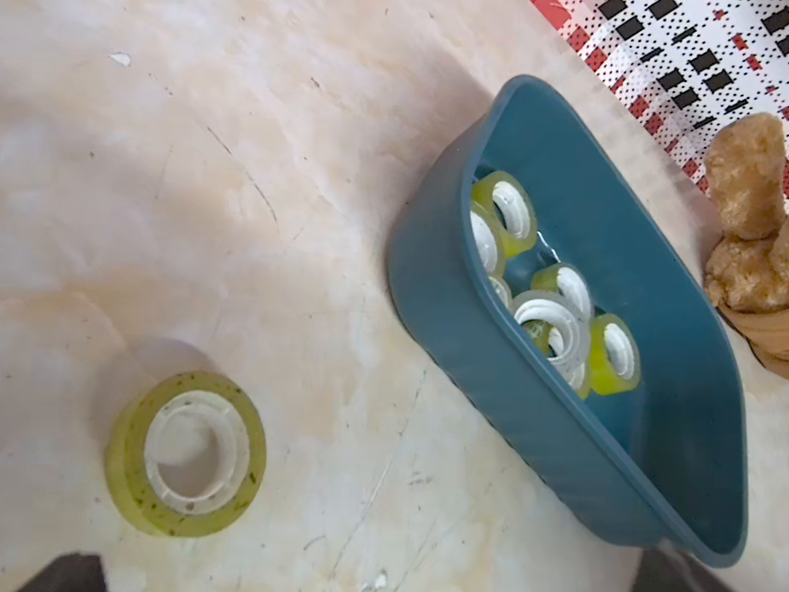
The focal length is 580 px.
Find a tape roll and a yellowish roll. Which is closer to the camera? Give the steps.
Tape roll: pixel (185, 463), depth ≈ 19.5 cm
Yellowish roll: pixel (612, 356), depth ≈ 39.6 cm
Comparison: 19.5 < 39.6
Closer to the camera: tape roll
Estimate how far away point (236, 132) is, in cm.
25.6
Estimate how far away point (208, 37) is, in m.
0.263
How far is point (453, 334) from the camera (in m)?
0.261
